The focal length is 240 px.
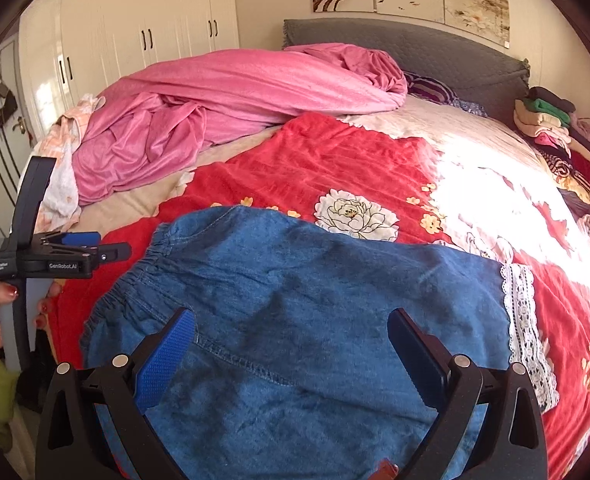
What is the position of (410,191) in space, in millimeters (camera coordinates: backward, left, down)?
(-345, -185, -78)

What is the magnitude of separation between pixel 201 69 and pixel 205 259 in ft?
1.798

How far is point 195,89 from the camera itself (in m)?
0.480

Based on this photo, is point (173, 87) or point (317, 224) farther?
point (173, 87)

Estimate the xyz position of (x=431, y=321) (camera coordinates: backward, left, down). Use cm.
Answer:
(-18.8, -13.0, 7.7)

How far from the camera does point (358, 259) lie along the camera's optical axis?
9.08 inches

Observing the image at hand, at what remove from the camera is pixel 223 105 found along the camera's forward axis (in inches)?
20.66

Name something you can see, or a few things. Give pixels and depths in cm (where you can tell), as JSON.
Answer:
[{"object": "white lace hem", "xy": [526, 331]}, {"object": "grey headboard", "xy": [448, 56]}, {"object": "pink blanket", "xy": [216, 106], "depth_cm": 52.1}, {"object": "red floral blanket", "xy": [332, 161], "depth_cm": 43.7}, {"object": "white wardrobe doors", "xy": [139, 37]}]

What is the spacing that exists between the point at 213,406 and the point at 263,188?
10.95 inches

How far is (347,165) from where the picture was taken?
1.364ft

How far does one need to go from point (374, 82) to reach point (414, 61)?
1.060 metres

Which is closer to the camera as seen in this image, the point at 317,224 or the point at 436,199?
the point at 317,224

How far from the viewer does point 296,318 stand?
19.4 cm

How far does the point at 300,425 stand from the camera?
0.130m

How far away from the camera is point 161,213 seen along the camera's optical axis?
0.335 metres

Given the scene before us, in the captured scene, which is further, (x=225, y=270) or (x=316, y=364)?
(x=225, y=270)

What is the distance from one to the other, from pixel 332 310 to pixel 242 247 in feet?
0.351

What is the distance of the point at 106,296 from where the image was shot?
0.197 metres
